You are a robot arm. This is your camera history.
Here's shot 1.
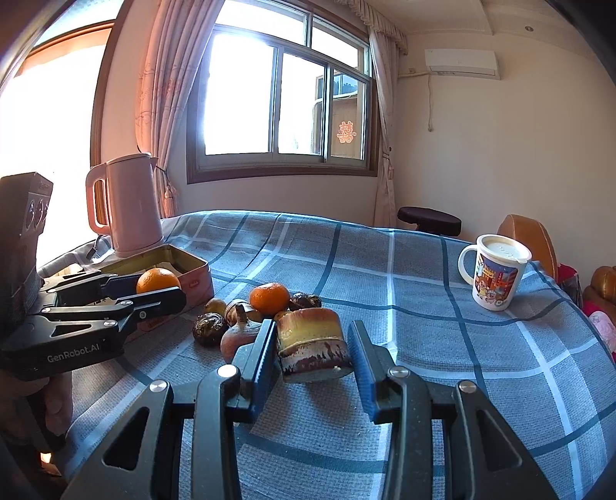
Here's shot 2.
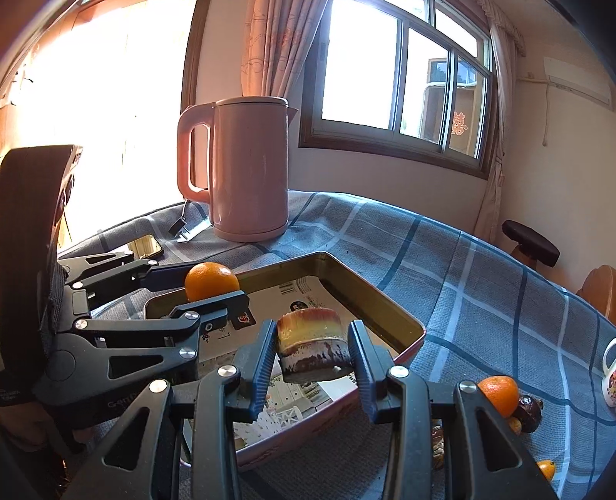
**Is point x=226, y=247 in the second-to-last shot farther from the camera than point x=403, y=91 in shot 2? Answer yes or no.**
no

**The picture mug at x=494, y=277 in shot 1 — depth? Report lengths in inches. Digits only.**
10.4

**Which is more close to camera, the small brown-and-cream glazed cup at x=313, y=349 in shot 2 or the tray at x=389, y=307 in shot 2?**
small brown-and-cream glazed cup

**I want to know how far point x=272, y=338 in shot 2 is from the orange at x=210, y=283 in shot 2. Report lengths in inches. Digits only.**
2.5

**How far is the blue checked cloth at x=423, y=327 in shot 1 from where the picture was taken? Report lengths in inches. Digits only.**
10.3

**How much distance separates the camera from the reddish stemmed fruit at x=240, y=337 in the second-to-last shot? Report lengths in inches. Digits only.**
7.1

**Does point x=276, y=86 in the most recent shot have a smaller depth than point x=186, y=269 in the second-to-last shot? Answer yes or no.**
no

